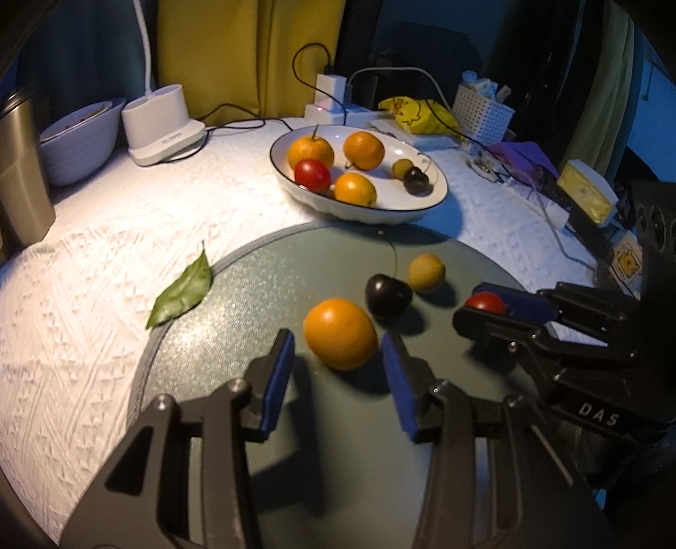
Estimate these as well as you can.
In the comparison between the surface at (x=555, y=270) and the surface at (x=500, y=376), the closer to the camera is the surface at (x=500, y=376).
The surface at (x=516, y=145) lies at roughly 40.0 centimeters from the camera.
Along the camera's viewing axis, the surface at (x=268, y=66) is 28.2 centimeters out.
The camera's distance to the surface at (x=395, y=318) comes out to 15.6 centimeters.
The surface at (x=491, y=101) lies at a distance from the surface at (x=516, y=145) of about 12.6 centimeters.
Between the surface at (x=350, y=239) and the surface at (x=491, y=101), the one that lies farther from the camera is the surface at (x=491, y=101).
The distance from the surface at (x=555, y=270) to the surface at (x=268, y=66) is 47.7 centimeters.
